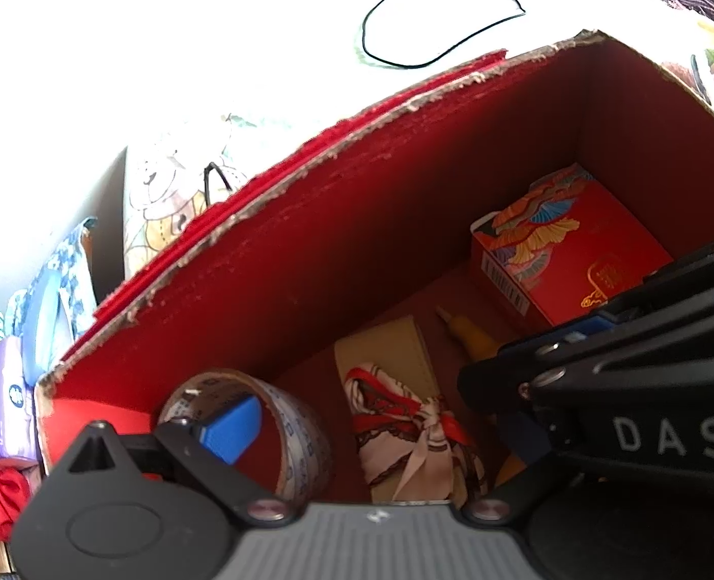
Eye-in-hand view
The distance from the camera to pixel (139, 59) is 13.6 inches.
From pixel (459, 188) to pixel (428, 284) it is 2.8 inches.
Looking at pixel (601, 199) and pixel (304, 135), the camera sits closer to pixel (601, 199).
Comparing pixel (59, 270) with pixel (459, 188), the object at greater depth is pixel (59, 270).
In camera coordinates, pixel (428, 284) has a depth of 8.5 inches.
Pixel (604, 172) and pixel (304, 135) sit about 9.4 inches from each other.
